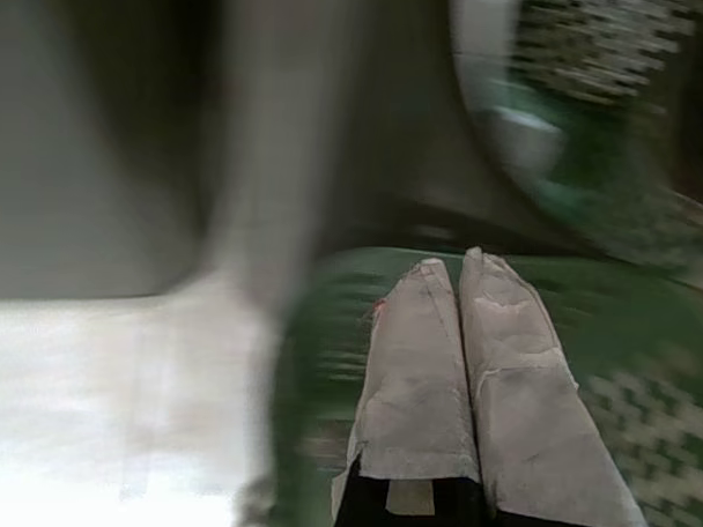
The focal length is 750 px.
**Question:** Compare the depth of the spot at pixel (686, 157) and the spot at pixel (611, 290). Which is farther?
**Answer:** Farther: the spot at pixel (611, 290)

**Question:** Can you tell how far the spot at pixel (71, 353) is from the camera? Round it.
**Answer:** Roughly 0.68 metres.

**Question:** What distance is the spot at pixel (335, 84) from the camera at? Round it.
**Answer:** The depth is 0.32 metres.

**Question:** How far from the camera would you say the spot at pixel (697, 333) is? Round it.
**Answer:** Its depth is about 0.45 metres.

**Question:** What is the depth value of the spot at pixel (375, 214)? Round it.
**Answer:** It's roughly 0.43 metres from the lens.

